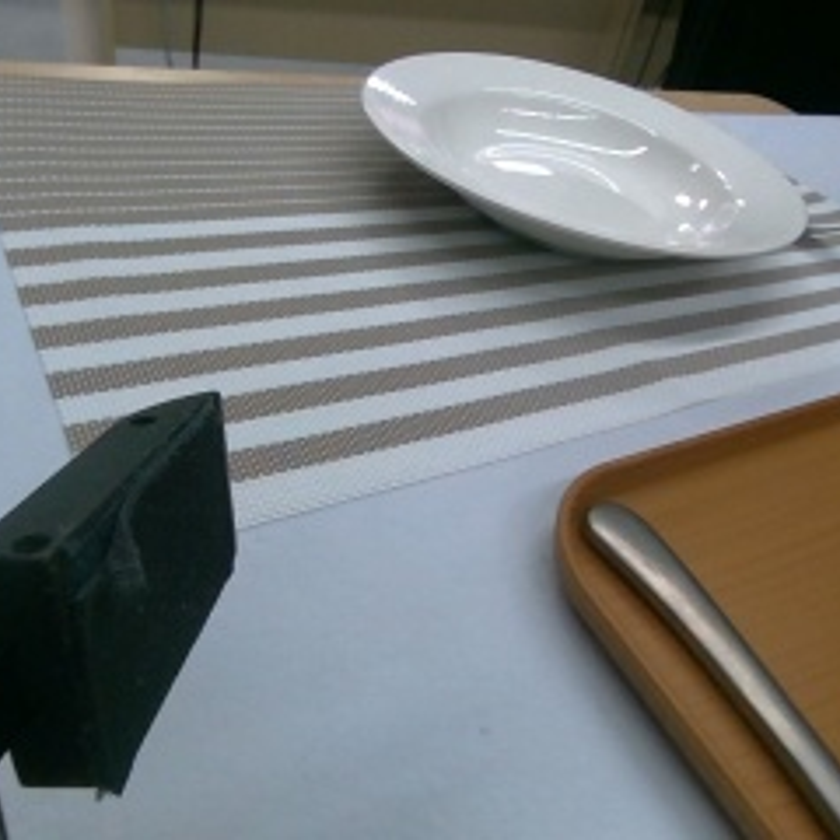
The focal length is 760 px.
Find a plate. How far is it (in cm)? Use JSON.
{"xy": [575, 159], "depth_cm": 40.7}
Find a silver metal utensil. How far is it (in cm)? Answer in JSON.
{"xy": [621, 533], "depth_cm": 19.9}
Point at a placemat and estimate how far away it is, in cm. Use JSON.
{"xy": [250, 264], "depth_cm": 27.6}
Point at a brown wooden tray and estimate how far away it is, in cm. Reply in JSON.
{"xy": [740, 491], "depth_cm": 23.6}
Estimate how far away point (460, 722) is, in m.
0.161
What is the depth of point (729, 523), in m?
0.224
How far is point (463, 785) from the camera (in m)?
0.151
